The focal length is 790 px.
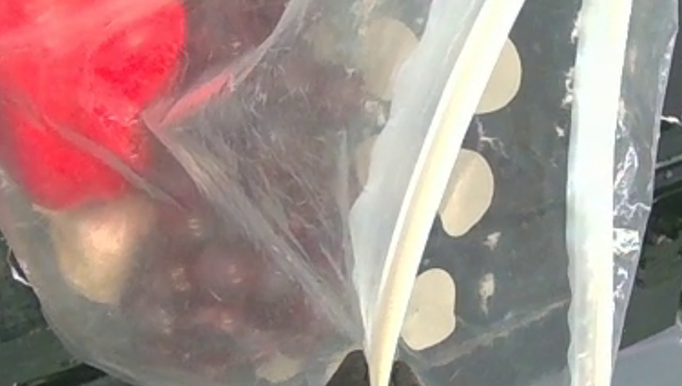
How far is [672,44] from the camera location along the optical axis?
0.47 metres

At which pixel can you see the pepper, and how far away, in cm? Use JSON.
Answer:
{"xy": [62, 51], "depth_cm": 28.2}

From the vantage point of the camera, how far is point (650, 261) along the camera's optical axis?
52.4 centimetres

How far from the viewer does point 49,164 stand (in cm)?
29.9

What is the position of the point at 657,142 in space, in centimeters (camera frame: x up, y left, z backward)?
(3.2, -20.4, -49.7)

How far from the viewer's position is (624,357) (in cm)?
55.1

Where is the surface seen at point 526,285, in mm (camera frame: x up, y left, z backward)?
(-58, -118, -485)

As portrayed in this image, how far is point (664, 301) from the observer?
55.0 cm

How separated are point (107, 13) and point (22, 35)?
2.9 cm

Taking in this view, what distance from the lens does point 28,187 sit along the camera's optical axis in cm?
30.1

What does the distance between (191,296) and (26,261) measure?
0.219ft

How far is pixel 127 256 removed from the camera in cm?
32.6

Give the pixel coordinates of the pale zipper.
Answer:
(436, 196)

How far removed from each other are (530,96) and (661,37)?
10.2 centimetres

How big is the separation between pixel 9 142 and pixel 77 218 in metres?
0.04

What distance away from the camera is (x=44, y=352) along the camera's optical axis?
334 mm
